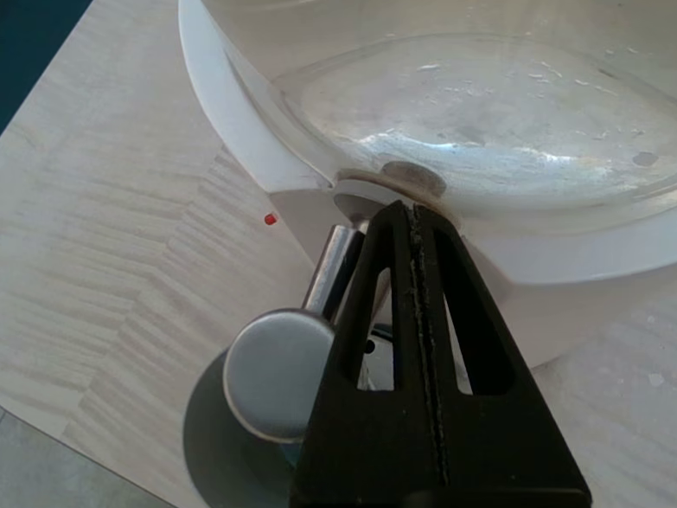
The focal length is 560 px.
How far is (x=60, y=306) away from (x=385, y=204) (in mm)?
347

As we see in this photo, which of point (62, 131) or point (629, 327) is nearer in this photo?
point (629, 327)

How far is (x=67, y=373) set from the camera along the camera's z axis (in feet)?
1.265

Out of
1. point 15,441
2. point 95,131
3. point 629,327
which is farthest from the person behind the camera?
point 15,441

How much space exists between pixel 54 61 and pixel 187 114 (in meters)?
0.141

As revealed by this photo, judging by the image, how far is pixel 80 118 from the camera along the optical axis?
451 millimetres

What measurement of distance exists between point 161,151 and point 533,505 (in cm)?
40.9

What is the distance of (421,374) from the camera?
85 mm

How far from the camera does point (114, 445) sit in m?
0.364

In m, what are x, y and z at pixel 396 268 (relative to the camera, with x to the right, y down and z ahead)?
(0.011, 0.003, 0.107)

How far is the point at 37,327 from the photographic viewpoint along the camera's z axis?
0.400 metres

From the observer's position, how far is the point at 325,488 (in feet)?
0.221

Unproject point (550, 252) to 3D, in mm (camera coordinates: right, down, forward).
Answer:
(50, 0, 129)

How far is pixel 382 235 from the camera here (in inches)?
4.64

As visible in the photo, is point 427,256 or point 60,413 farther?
point 60,413

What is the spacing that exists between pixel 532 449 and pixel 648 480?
11.26 inches

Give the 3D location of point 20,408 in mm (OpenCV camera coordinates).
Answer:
(-216, 105, 384)

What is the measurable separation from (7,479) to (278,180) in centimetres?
127.1

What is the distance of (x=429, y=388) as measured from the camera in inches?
3.30

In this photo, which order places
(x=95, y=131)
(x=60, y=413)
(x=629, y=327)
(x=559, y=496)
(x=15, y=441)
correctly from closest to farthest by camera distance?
(x=559, y=496)
(x=629, y=327)
(x=60, y=413)
(x=95, y=131)
(x=15, y=441)

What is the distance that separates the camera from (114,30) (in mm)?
473

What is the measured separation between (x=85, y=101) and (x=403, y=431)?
0.461 metres

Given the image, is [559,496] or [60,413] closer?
[559,496]
